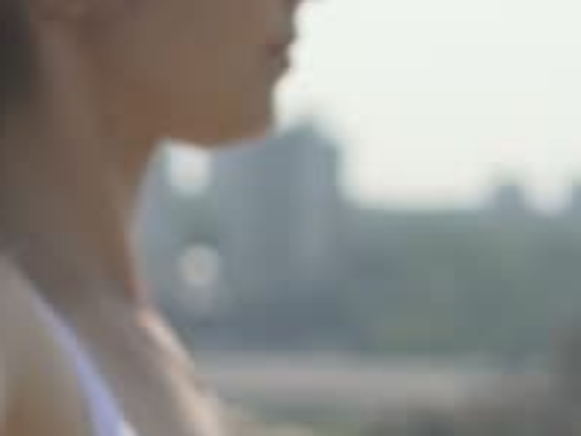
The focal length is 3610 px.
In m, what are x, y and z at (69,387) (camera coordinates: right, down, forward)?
(-0.08, 0.06, 1.36)

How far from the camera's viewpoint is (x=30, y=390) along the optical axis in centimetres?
133

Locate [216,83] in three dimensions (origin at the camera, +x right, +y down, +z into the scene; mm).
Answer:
(-32, -59, 1575)

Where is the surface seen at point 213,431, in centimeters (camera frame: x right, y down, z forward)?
(-3, 10, 161)

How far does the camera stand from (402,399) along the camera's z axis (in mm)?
64580

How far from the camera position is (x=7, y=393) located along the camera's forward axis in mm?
1304

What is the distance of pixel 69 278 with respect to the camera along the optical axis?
5.16 feet

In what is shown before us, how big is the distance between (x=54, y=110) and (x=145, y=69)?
45mm

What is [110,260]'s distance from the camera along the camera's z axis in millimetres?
1629

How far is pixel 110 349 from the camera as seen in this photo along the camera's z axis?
5.11 ft

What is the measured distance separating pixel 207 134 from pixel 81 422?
268mm

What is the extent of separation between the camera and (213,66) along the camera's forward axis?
61.7 inches

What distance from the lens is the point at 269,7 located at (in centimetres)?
157

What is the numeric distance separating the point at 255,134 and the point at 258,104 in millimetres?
35

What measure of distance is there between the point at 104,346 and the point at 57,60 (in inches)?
5.0

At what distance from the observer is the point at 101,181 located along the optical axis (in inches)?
63.5

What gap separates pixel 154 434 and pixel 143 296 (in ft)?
0.45
